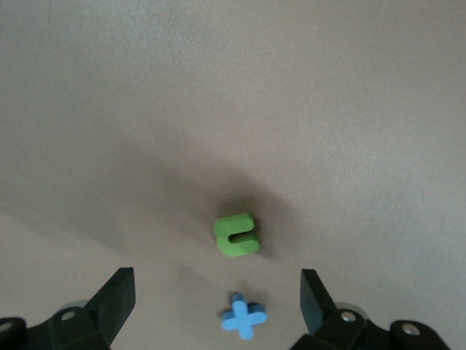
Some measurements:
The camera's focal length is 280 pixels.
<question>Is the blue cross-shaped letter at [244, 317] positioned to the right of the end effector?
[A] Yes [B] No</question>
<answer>A</answer>
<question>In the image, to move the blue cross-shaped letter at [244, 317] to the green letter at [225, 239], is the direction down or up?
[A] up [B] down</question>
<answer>A</answer>
